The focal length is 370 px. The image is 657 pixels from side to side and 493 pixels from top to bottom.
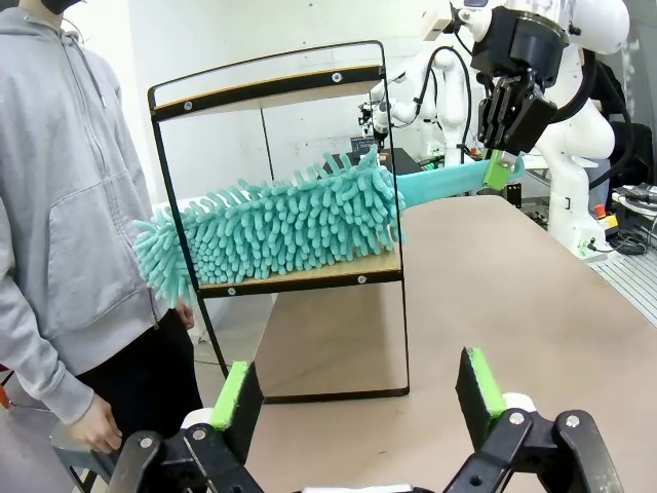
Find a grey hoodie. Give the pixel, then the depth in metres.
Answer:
[72,205], 0.424 metres

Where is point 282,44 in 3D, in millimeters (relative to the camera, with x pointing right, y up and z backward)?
(-439, 1969, -3137)

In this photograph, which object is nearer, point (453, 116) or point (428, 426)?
point (428, 426)

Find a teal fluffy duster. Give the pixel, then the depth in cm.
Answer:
[278, 227], 34.7 cm

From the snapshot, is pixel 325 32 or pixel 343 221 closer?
pixel 343 221

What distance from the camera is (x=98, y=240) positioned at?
46.4 cm

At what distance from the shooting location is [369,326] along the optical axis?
1.777 feet

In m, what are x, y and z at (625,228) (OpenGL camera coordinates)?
(0.998, 0.080, -0.967)

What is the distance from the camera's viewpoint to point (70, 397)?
38.7cm

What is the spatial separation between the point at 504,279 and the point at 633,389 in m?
0.32

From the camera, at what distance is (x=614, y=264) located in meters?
0.83

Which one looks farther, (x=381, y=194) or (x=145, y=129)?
(x=145, y=129)

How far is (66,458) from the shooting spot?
85.8 centimetres

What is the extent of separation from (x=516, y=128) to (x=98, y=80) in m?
0.63

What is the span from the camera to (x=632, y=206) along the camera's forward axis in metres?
0.93

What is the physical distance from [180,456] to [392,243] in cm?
28.9

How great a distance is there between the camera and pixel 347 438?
0.35 meters

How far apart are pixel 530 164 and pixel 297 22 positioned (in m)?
2.51

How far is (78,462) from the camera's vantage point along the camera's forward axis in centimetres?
86.4
